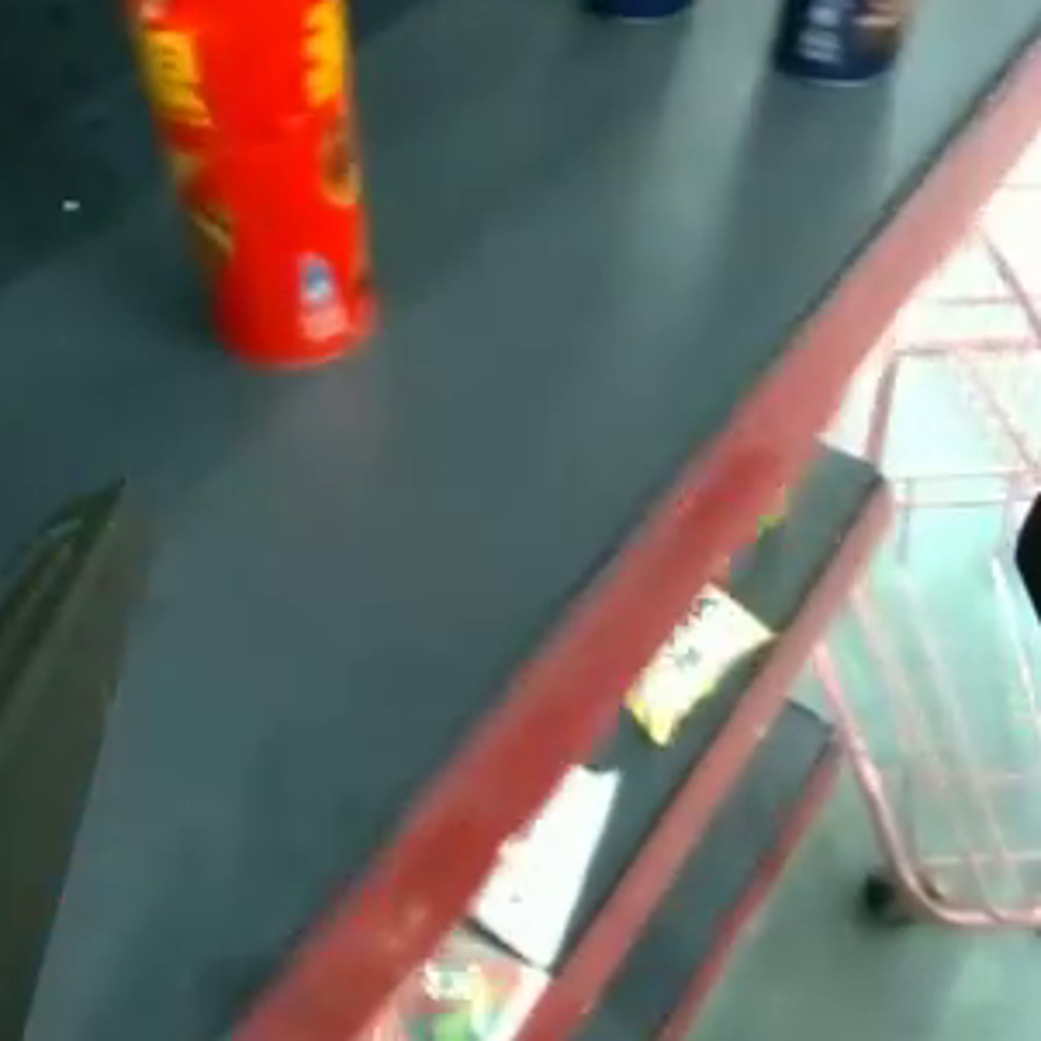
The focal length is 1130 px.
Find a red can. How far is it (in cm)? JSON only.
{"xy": [236, 1], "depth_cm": 33.3}
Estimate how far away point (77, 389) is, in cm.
44.0
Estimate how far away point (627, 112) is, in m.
0.549
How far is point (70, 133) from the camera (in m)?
0.478
